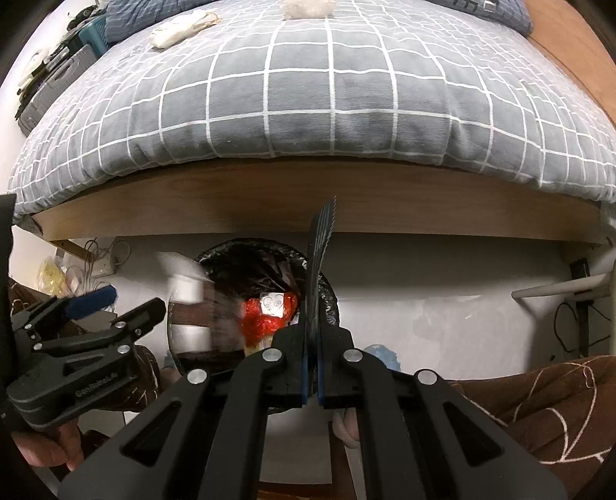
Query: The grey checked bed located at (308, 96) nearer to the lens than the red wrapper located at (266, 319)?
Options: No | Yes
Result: Yes
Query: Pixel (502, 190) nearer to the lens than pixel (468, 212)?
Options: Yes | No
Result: Yes
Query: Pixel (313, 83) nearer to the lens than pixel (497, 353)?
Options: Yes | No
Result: Yes
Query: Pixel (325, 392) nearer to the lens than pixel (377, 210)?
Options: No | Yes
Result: Yes
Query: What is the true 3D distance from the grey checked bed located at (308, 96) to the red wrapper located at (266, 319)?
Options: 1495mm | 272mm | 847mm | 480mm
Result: 480mm
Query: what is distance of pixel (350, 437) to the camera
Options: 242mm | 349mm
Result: 349mm
